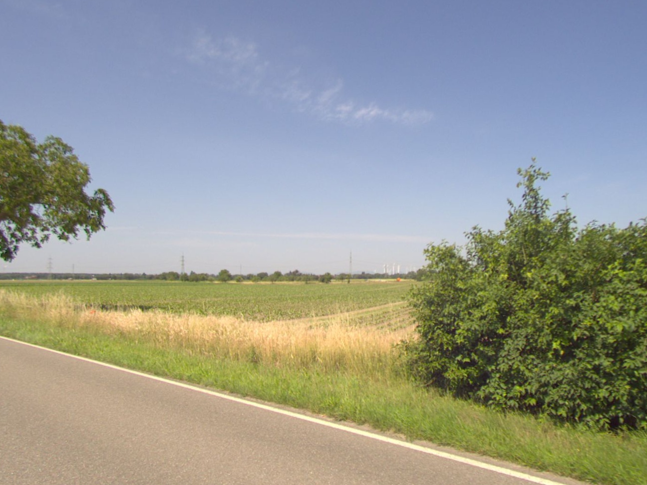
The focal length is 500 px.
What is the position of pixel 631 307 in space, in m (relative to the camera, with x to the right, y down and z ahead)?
(3.10, 0.64, 4.98)

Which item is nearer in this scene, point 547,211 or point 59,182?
point 547,211

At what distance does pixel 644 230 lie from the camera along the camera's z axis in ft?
18.2

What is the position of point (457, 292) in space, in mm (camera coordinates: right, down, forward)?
(1712, 627, 6317)

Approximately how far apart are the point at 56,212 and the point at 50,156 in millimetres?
3412

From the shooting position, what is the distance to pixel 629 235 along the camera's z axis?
17.6ft

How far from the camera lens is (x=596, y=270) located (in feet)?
18.1

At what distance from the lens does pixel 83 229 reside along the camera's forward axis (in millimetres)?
29195

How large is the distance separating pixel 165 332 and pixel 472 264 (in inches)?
301

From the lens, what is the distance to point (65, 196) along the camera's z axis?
1244 inches

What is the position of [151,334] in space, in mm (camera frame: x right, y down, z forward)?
(-4045, 2099, 11638)

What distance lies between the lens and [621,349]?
4.89 meters

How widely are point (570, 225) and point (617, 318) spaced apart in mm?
1130

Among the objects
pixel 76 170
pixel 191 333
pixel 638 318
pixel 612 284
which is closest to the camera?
pixel 638 318

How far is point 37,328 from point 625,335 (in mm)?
14692

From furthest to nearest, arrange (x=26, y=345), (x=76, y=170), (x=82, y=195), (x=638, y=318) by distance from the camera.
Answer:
(x=82, y=195)
(x=76, y=170)
(x=26, y=345)
(x=638, y=318)

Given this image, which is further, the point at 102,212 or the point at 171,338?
the point at 102,212

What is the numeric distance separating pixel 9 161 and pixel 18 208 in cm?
651

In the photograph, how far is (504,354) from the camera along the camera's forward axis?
14.3m

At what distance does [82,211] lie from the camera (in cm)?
2854

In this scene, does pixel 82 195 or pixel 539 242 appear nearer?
pixel 539 242

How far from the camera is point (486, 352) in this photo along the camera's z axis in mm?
14365

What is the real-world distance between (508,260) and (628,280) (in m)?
1.38
